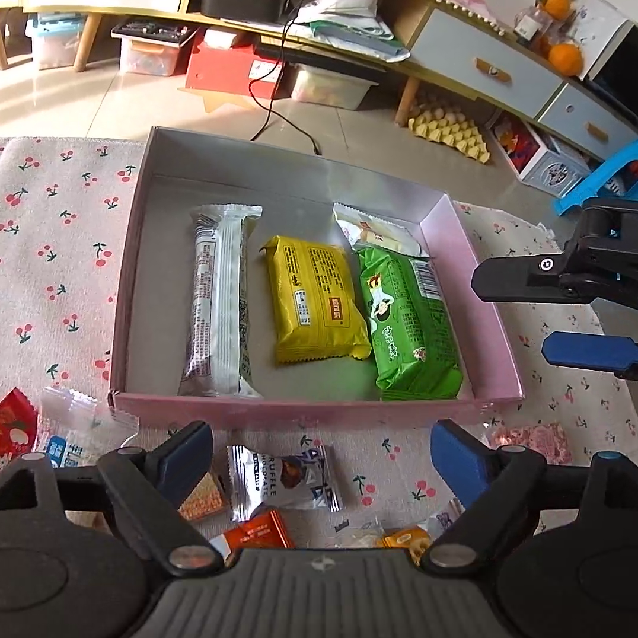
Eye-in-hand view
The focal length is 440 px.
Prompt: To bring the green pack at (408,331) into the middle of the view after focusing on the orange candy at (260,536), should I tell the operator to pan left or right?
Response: right

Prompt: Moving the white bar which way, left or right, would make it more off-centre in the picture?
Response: left

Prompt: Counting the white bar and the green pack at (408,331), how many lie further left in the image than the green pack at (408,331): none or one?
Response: one

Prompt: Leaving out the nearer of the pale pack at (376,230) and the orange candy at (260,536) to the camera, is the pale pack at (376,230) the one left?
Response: yes

